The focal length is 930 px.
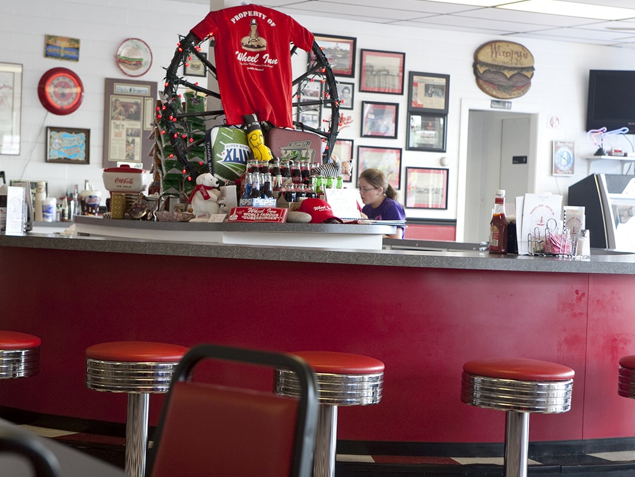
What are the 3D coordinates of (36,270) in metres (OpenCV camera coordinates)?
(-1.23, 0.14, 4.08)

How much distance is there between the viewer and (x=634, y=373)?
137 inches

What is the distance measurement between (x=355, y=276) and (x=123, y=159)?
4.88 m

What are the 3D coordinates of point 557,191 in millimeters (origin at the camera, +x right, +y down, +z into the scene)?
(2507, -487, 9817)

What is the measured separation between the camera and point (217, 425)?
67.7 inches

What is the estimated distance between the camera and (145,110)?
8162 millimetres

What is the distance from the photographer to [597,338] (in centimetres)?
390

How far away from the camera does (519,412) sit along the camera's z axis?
10.5ft

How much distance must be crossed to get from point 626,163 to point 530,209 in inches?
260

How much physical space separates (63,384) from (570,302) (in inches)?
85.4

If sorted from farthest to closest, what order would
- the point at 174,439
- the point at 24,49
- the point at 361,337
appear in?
the point at 24,49 > the point at 361,337 > the point at 174,439

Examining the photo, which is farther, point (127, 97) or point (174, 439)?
point (127, 97)

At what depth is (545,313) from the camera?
3.81 metres

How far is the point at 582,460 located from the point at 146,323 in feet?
6.14

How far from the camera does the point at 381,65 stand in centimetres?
906

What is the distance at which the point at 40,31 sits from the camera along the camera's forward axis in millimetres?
7702

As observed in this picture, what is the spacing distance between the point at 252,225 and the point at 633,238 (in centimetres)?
582

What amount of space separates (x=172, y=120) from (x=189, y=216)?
538 millimetres

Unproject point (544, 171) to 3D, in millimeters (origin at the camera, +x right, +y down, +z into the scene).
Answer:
(2353, -700, 9742)

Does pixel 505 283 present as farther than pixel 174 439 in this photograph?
Yes

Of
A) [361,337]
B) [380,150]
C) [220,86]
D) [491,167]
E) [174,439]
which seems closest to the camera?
[174,439]

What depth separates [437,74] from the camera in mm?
9261

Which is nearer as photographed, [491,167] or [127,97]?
[127,97]
